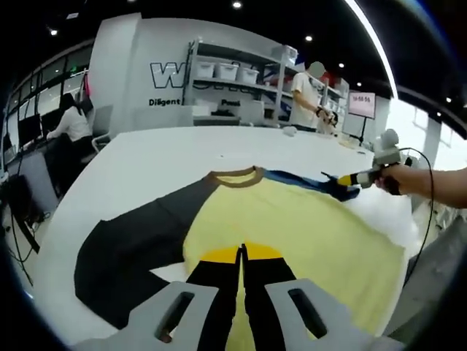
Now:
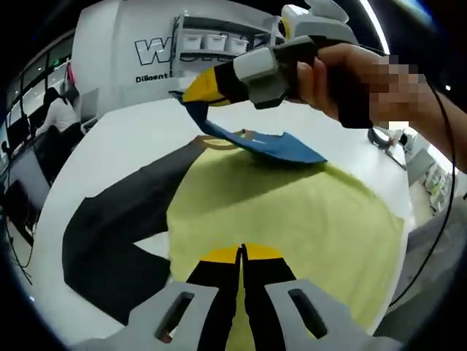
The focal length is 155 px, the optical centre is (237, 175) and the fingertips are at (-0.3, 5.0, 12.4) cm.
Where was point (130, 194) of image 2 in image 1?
[145, 223]
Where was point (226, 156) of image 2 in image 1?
[238, 192]
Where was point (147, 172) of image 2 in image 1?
[163, 203]
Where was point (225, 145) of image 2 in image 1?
[237, 182]
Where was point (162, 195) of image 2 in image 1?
[177, 228]
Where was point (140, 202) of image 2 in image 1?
[155, 232]
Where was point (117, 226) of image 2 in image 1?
[133, 252]
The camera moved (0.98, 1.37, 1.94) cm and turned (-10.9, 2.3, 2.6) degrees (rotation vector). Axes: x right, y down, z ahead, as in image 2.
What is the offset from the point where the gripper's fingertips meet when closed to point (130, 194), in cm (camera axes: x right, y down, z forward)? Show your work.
In image 1: (145, 223)
Lens distortion: too large to triangulate
Depth ≈ 18.3 cm
Right of the camera ≈ -15.3 cm
Down from the camera ≈ 2.8 cm
From the fingertips = (right, down, depth) - fingertips = (-15.3, 2.8, 18.3) - (-0.3, 5.0, 12.4) = (-15.0, -2.2, 5.9) cm
Is that point where the fingertips would close? no
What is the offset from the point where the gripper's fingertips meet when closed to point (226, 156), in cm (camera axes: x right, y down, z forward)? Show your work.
In image 1: (238, 192)
Lens distortion: small
With the camera's turn undone = (238, 192) rotated by (10.9, -2.3, -2.6) degrees = (232, 163)
Shift in y = 163 - 156 = 7 px, too small to triangulate
Depth ≈ 28.3 cm
Right of the camera ≈ -1.9 cm
Down from the camera ≈ -3.6 cm
From the fingertips = (right, down, depth) - fingertips = (-1.9, -3.6, 28.3) - (-0.3, 5.0, 12.4) = (-1.6, -8.6, 15.9) cm
Is that point where the fingertips would close? no
